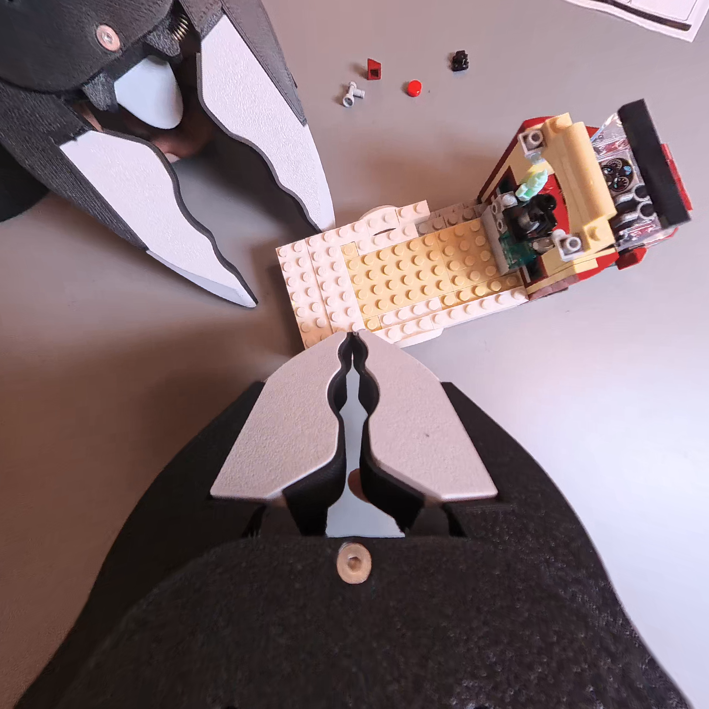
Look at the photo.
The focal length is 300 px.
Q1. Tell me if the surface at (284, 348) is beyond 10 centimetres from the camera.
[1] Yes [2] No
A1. 1

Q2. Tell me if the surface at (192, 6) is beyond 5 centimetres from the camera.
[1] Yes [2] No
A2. 1

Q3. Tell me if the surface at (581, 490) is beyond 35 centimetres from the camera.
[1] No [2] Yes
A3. 1

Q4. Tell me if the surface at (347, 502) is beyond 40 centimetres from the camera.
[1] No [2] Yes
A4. 1

